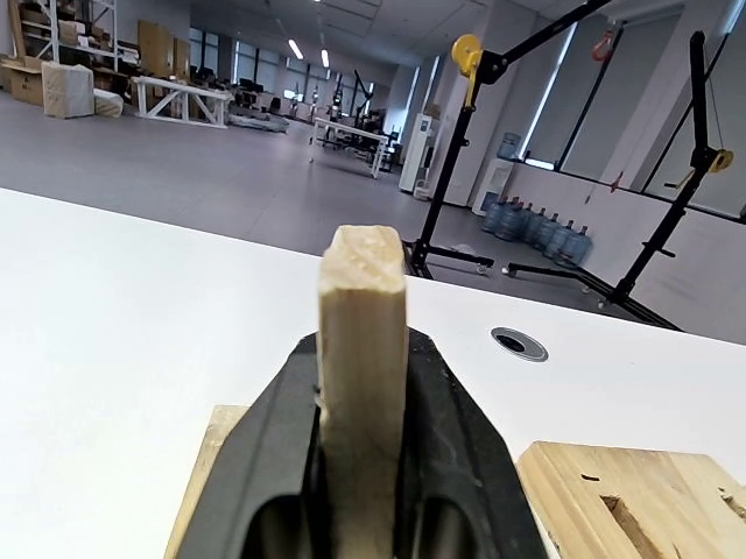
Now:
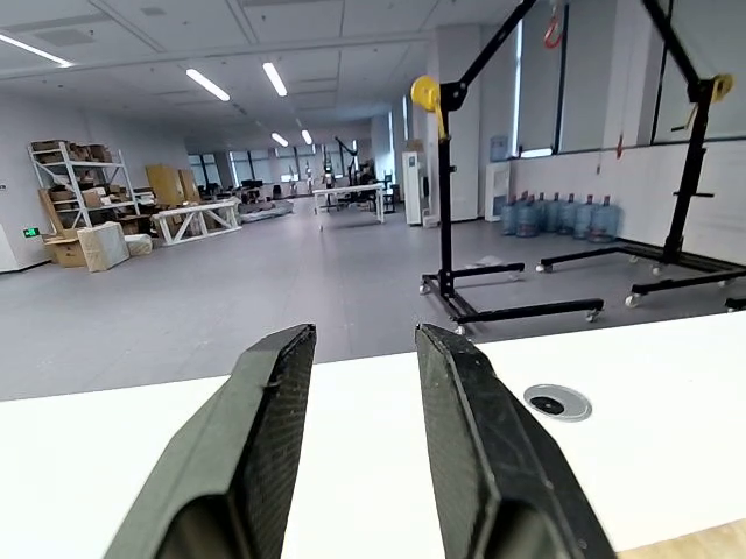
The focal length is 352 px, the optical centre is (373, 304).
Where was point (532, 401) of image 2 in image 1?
[498, 337]
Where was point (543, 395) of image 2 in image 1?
[509, 336]
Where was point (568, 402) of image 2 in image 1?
[529, 346]
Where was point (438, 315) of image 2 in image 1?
hidden
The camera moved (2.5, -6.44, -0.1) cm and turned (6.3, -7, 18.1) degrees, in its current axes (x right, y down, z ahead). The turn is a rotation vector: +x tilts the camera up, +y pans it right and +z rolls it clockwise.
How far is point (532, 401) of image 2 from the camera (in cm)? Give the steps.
In image 1: (498, 337)
Lens distortion: small
Without the rotation = (498, 337) rotated by (-6.3, 7, -18.1) degrees = (561, 328)
Parallax in y = 328 - 401 = -73 px
Pixels from centre = 328 - 304 = 24 px
Depth = (focal length × move down - pixels from centre × move ahead) / parallax = (352 × (-6.44) - 24 × (-0.1)) / (-73) = (-2266.88 - (-2.4)) / (-73) = -2264.48 / (-73) = 31.0 cm
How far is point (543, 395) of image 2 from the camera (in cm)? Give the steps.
In image 1: (509, 336)
Lens distortion: small
Without the rotation = (509, 336) rotated by (-6.3, 7, -18.1) degrees = (572, 324)
Parallax in y = 324 - 395 = -71 px
Pixels from centre = 324 - 304 = 20 px
Depth = (focal length × move down - pixels from centre × move ahead) / parallax = (352 × (-6.44) - 20 × (-0.1)) / (-71) = (-2266.88 - (-2)) / (-71) = -2264.88 / (-71) = 31.9 cm
